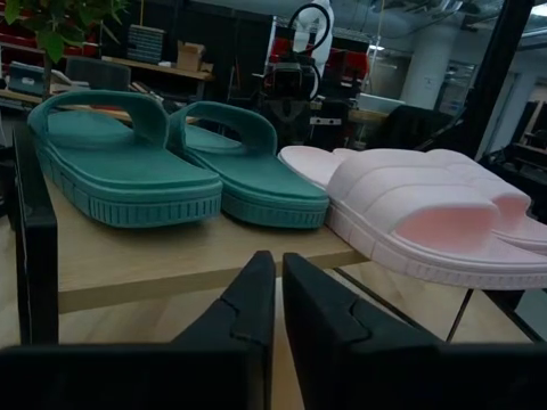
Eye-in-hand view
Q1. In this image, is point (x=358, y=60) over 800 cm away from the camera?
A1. nope

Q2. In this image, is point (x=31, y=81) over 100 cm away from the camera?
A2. yep

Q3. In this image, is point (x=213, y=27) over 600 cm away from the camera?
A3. nope

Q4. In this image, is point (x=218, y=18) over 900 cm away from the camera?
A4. nope

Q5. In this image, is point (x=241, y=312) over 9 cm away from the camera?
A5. nope

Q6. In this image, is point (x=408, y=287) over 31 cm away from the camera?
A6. yep

